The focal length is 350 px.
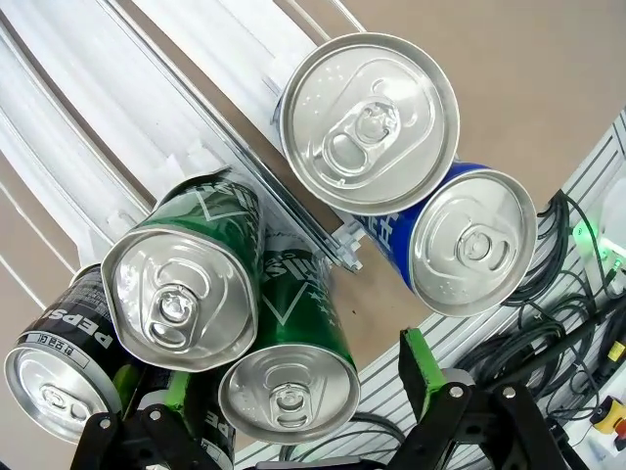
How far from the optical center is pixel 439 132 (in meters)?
0.092

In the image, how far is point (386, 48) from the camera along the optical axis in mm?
86

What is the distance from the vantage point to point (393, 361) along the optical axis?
47.0cm

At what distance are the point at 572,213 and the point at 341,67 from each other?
1.683 feet

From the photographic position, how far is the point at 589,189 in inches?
16.51

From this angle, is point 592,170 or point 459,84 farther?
point 592,170

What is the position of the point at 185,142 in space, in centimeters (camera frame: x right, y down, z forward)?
(-8.0, -6.1, 21.1)

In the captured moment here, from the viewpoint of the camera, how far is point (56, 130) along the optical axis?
19.5cm

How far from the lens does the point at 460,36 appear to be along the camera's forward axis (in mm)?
213

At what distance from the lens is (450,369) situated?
116 mm

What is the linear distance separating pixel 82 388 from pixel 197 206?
80 millimetres

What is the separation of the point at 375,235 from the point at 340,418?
0.243 ft

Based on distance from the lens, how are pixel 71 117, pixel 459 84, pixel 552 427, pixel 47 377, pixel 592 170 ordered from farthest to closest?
pixel 552 427 > pixel 592 170 > pixel 459 84 > pixel 71 117 > pixel 47 377

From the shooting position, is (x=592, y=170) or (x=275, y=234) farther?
(x=592, y=170)

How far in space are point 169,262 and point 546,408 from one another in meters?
0.757

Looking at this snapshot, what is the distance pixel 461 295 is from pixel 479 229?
24 millimetres

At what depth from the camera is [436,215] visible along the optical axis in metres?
0.102

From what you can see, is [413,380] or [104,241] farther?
[104,241]

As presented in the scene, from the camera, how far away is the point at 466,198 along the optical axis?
0.101 metres

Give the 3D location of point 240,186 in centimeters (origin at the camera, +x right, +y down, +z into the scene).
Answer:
(-4.0, -2.9, 19.4)

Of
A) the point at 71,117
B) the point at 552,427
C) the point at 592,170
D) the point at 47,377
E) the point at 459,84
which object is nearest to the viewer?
the point at 47,377

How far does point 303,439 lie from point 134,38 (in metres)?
0.245

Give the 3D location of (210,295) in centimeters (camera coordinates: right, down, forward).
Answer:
(-3.0, 1.7, 10.1)
